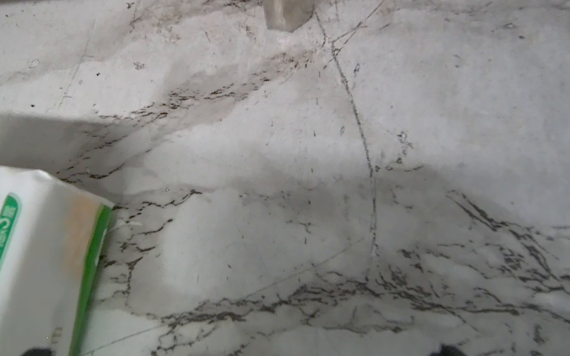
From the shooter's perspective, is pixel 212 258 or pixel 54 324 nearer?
pixel 54 324

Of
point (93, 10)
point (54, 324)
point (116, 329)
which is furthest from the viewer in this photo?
point (93, 10)

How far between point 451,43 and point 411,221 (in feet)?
0.27

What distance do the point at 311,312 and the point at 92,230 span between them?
0.09 metres

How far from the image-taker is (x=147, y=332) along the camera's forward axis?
0.530 ft

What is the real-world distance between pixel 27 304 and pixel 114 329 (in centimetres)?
4.3

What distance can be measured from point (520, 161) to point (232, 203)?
0.12 m

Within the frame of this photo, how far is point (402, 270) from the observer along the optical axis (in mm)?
163

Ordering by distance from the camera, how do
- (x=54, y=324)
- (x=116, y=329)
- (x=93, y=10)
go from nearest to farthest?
(x=54, y=324) < (x=116, y=329) < (x=93, y=10)

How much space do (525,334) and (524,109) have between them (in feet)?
0.28

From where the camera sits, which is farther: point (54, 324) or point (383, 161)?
point (383, 161)

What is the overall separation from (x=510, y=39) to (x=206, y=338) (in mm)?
181

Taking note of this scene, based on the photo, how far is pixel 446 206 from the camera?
0.553 ft

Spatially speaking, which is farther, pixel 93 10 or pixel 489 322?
pixel 93 10

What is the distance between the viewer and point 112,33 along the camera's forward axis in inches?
8.15

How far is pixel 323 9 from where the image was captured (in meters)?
0.20

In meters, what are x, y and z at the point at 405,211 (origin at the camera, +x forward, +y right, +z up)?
(0.169, 0.048, -0.012)

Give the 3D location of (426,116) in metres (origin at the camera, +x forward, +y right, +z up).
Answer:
(0.180, 0.061, 0.026)

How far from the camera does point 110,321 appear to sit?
16.4 cm

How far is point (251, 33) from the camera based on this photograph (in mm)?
200

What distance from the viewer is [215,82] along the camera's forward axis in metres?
0.19

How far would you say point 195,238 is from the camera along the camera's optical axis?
17.1cm

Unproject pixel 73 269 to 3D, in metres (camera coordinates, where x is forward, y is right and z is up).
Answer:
(0.147, -0.083, -0.033)
